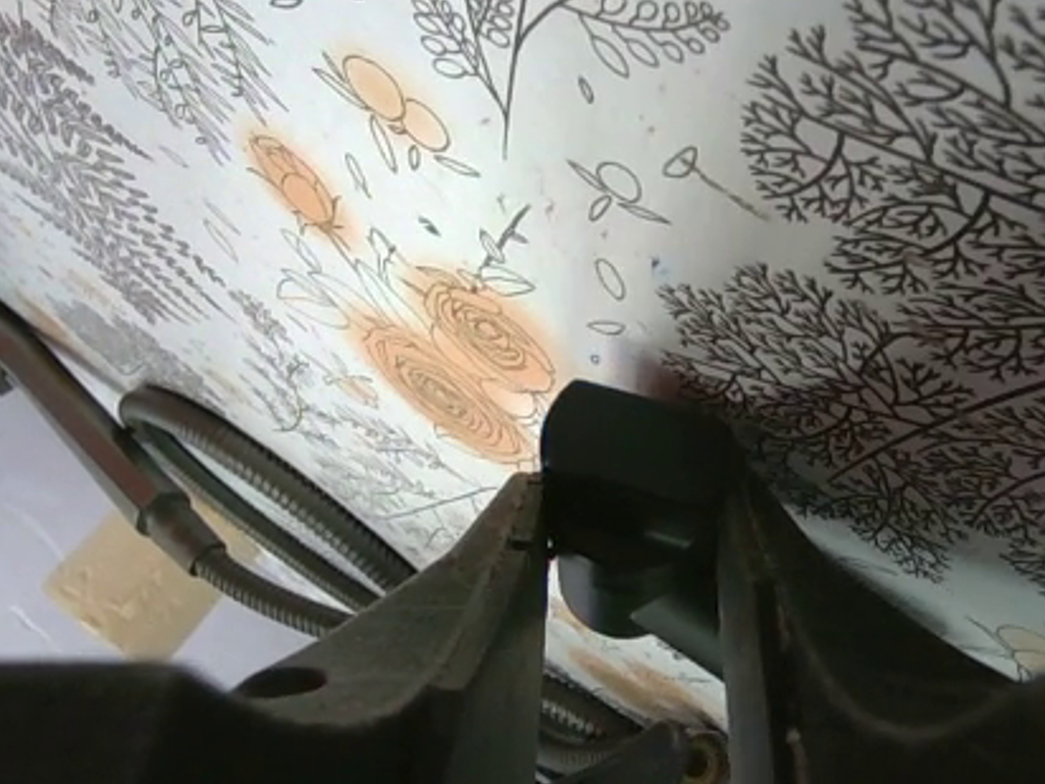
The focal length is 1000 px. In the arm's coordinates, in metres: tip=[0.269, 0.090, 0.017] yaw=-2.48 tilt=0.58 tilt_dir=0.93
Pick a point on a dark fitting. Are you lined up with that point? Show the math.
Dark fitting: at (635, 450)
Going straight down, the gripper lands at: (640, 486)
Offset right in the image ≈ 0.000 m
Offset up in the image ≈ 0.016 m
Image right, in the arm's axes = (cos(yaw), sin(yaw)) = (cos(-2.48), sin(-2.48)) = (-0.789, -0.614)
Image up, in the arm's axes = (-sin(yaw), cos(yaw)) = (0.614, -0.789)
Move = offset right * image right + offset up * image up = 0.000 * (-0.789, -0.614) + 0.016 * (0.614, -0.789) = (0.010, -0.013) m
Goal = tip + move = (0.269, 0.090) + (0.010, -0.013) = (0.279, 0.077) m
Length of the move = sqrt(0.010^2 + (-0.013)^2) = 0.016 m
Lined up (within 0.02 m)? 0.016 < 0.02, so yes
